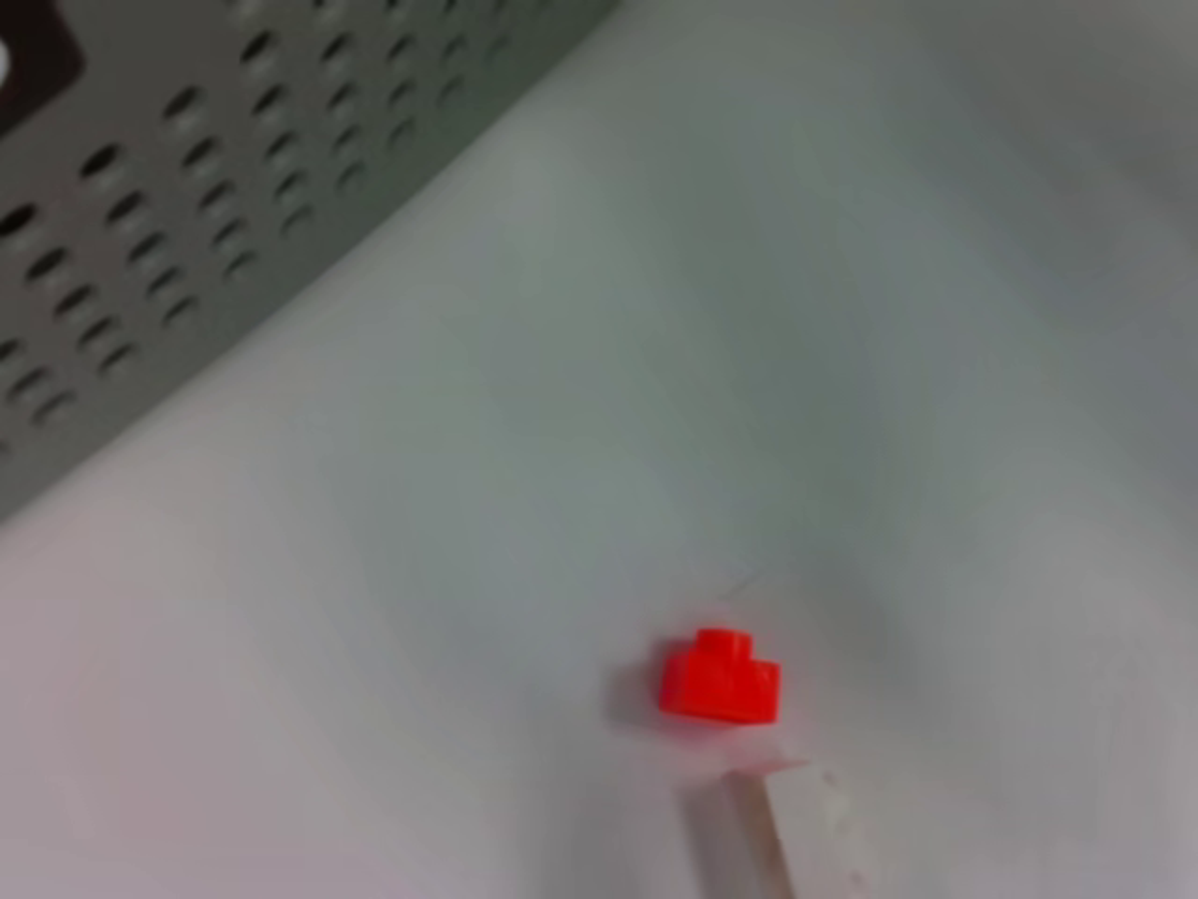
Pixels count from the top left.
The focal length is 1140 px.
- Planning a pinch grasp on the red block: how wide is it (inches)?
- 0.8 inches
